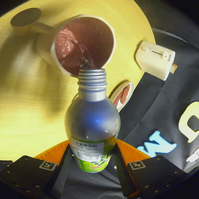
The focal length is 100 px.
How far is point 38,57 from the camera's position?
14.5 centimetres

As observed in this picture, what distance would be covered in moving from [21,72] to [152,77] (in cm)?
75.7

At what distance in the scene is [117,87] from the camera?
0.433m

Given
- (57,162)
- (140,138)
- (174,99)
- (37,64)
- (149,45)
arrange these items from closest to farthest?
(57,162) < (37,64) < (149,45) < (174,99) < (140,138)

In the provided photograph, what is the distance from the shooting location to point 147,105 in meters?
0.646

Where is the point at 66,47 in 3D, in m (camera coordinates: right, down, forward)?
(-0.062, -0.118, 0.155)

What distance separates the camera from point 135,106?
68.7cm

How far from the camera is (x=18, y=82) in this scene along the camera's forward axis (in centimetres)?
14.3

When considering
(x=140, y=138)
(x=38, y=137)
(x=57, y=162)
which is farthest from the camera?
(x=140, y=138)

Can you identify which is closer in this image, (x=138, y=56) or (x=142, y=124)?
(x=138, y=56)

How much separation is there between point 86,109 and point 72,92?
0.196 m

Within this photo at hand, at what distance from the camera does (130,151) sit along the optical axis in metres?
0.095

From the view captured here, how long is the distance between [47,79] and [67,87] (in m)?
0.064

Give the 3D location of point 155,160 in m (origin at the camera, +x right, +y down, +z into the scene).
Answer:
(0.058, 0.069, 0.062)

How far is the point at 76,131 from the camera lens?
8.1 cm

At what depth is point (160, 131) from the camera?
22.70 inches

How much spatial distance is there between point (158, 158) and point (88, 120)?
3.47 inches

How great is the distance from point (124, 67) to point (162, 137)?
642 millimetres

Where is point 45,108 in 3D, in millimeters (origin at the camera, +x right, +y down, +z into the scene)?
(-146, 28, 227)

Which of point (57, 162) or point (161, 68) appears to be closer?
point (57, 162)

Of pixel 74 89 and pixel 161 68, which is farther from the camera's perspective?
pixel 161 68

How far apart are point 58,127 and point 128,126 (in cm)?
56.3

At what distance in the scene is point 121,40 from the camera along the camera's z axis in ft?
0.874
